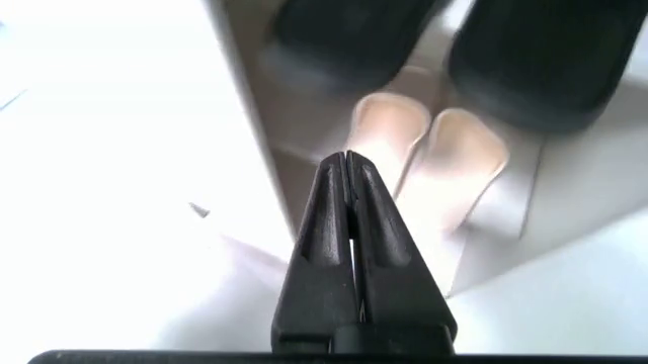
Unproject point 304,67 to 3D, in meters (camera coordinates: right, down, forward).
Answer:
(-0.011, -0.071, 0.209)

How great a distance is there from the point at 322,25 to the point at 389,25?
0.045m

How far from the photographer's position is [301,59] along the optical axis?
0.211 metres

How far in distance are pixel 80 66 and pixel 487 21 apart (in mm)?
357

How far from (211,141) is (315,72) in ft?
0.557

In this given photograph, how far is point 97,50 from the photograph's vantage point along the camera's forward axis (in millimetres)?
279

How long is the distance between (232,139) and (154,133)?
0.414ft

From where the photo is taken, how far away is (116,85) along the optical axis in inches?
12.40

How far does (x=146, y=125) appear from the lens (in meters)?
0.370

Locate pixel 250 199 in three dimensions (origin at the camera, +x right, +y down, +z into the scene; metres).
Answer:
(-0.092, 0.026, 0.430)

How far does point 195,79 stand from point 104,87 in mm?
140

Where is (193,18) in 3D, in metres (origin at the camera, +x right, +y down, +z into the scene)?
(-0.079, -0.100, 0.204)

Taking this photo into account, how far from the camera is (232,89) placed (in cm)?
24.8

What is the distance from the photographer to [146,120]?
359mm

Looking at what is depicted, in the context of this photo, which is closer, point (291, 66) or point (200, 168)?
point (291, 66)

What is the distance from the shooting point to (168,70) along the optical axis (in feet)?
0.858

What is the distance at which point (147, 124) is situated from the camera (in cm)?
36.6

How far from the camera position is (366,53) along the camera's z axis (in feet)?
0.696

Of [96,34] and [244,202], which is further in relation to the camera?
[244,202]

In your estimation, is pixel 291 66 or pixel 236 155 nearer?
pixel 291 66
